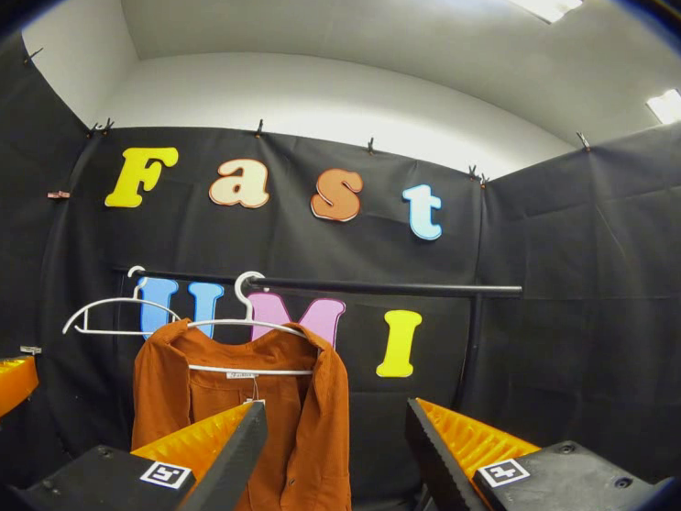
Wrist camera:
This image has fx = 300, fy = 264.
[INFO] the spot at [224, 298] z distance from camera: 88.8 centimeters.
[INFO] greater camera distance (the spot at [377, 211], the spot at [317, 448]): The spot at [377, 211].
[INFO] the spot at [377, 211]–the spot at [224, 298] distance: 68.6 centimeters.
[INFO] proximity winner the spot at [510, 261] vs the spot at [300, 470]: The spot at [300, 470].
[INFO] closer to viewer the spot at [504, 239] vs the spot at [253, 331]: The spot at [253, 331].
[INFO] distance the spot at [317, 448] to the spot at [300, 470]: 7.0 centimeters.
